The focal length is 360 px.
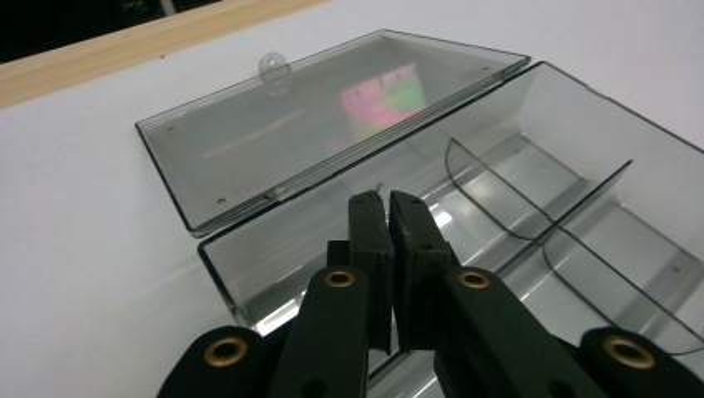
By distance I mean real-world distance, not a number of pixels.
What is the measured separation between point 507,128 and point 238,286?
16.8 cm

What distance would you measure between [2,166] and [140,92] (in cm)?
8.5

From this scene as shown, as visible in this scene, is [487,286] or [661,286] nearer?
[487,286]

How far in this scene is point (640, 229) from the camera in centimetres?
17.5

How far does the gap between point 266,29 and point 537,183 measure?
0.227 m

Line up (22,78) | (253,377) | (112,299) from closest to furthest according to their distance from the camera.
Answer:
1. (253,377)
2. (112,299)
3. (22,78)

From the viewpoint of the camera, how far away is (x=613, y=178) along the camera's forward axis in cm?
16.7

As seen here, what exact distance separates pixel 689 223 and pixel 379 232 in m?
0.164

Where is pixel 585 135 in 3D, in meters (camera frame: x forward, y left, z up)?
(0.180, -0.117, 0.032)

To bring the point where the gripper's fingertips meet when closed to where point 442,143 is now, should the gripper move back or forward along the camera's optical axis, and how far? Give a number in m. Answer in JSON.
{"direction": "forward", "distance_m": 0.062}

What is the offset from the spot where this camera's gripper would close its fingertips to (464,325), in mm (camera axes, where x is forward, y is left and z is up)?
(-51, -10, -14)

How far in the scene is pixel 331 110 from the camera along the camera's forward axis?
0.737ft

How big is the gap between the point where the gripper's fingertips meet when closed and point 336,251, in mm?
30

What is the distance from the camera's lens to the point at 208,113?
0.731ft

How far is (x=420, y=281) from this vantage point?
3.01 inches

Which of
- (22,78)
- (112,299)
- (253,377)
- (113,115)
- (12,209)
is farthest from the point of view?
(22,78)

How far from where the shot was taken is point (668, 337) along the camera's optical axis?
15.0cm

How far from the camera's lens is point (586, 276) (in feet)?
0.530

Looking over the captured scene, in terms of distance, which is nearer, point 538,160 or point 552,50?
point 538,160

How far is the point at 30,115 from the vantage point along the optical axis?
22.4 cm

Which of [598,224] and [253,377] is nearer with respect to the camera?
[253,377]

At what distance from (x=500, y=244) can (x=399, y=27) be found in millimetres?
200

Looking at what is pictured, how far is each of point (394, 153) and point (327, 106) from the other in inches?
3.50

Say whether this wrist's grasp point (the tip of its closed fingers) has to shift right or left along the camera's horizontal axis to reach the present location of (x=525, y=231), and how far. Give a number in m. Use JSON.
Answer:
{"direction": "right", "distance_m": 0.073}

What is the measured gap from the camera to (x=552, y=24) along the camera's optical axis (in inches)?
11.52

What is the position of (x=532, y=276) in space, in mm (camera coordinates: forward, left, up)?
(159, -80, -34)

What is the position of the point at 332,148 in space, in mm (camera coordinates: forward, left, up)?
(205, 11, 29)
